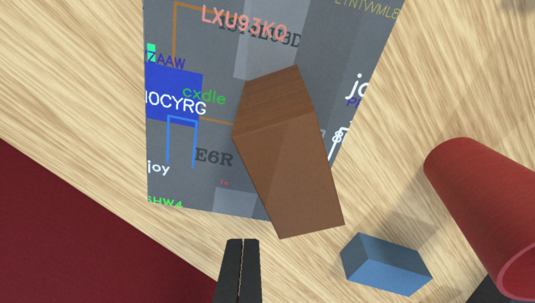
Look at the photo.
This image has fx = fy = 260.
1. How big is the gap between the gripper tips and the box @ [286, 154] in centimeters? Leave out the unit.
4.8
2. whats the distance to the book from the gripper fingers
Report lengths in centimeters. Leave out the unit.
10.1
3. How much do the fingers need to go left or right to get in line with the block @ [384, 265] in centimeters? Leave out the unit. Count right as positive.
12.9
